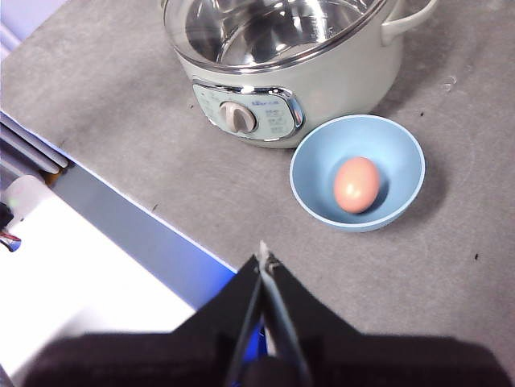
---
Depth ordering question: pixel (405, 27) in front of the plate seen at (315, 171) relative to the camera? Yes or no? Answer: yes
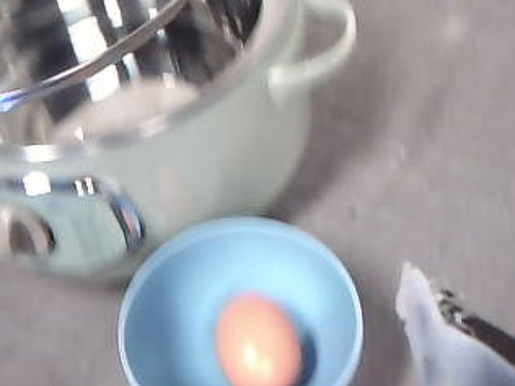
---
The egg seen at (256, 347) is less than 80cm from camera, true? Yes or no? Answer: yes
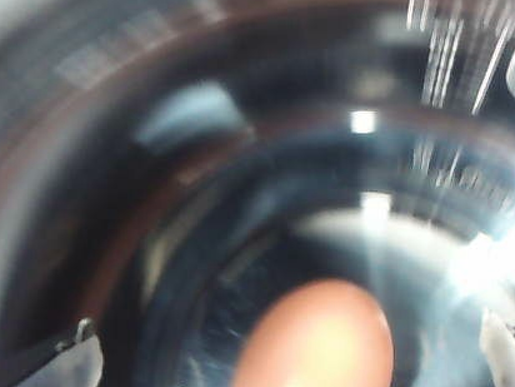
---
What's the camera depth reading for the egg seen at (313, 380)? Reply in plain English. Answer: The depth of the egg seen at (313, 380) is 14.6cm.
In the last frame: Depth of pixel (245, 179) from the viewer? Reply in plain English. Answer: From the lens, pixel (245, 179) is about 20.9cm away.
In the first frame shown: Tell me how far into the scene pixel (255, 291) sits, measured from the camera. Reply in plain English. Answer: Relative to the camera, pixel (255, 291) sits at a depth of 10.4cm.
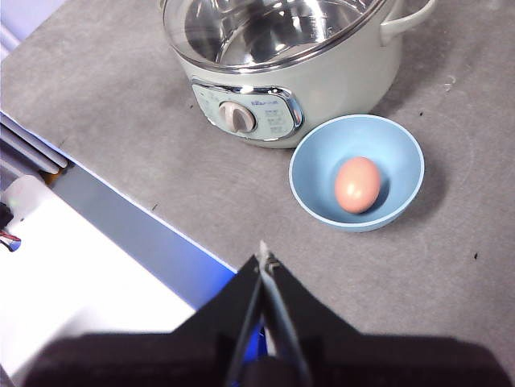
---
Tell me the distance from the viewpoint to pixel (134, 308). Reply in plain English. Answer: The distance between the camera and pixel (134, 308) comes out to 39.4cm.
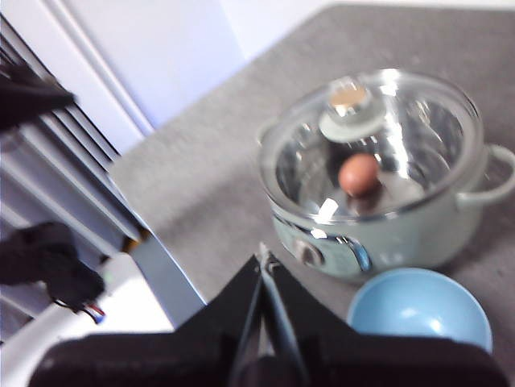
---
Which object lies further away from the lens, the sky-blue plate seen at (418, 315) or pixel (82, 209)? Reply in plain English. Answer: In this photo, of the sky-blue plate seen at (418, 315) and pixel (82, 209), the more distant one is pixel (82, 209).
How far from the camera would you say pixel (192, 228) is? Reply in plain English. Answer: The photo places pixel (192, 228) at a depth of 61.3cm.
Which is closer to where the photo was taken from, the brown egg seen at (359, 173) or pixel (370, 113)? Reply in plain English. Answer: Of pixel (370, 113) and the brown egg seen at (359, 173), the one nearer the lens is pixel (370, 113).
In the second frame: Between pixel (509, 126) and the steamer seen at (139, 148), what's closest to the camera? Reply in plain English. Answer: Out of pixel (509, 126) and the steamer seen at (139, 148), closest to the camera is the steamer seen at (139, 148).
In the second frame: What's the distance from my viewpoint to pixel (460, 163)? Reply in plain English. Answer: The z-distance from the camera to pixel (460, 163) is 48.5cm.
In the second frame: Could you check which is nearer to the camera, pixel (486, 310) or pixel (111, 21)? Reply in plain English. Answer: Of pixel (486, 310) and pixel (111, 21), the camera is closer to pixel (486, 310).
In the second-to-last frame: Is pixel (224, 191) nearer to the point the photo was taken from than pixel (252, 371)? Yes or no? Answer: no
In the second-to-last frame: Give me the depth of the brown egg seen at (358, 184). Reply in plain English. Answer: Measured from the camera, the brown egg seen at (358, 184) is 34.4cm away.
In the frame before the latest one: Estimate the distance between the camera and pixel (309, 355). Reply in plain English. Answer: Looking through the camera, pixel (309, 355) is about 6.8cm away.
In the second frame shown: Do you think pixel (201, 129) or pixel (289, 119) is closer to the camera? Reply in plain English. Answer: Of pixel (201, 129) and pixel (289, 119), the shallower in depth is pixel (201, 129).
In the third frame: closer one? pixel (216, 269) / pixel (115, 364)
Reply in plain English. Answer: In the depth comparison of pixel (216, 269) and pixel (115, 364), the closer one is pixel (115, 364).
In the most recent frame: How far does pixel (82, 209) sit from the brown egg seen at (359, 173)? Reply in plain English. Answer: A string stretched from the brown egg seen at (359, 173) to pixel (82, 209) would measure 155.2cm.
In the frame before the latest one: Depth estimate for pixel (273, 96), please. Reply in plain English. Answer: Pixel (273, 96) is at a depth of 33.1cm.
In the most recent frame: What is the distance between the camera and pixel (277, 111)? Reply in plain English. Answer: The camera sees pixel (277, 111) at a depth of 75.8cm.
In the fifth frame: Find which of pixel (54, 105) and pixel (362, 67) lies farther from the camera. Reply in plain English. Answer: Measured from the camera, the farther of pixel (54, 105) and pixel (362, 67) is pixel (362, 67).
